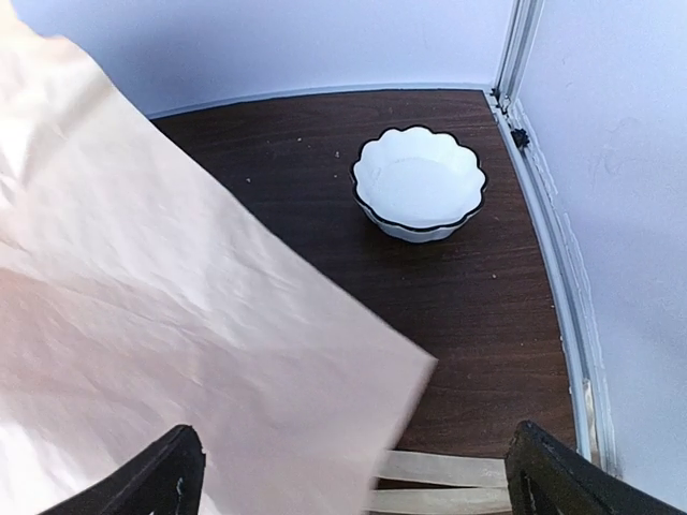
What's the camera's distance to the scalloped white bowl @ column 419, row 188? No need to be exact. 39 cm
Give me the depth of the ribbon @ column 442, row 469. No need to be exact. 26 cm
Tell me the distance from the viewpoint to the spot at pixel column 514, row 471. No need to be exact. 9 cm
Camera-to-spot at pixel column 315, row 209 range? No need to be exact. 40 cm
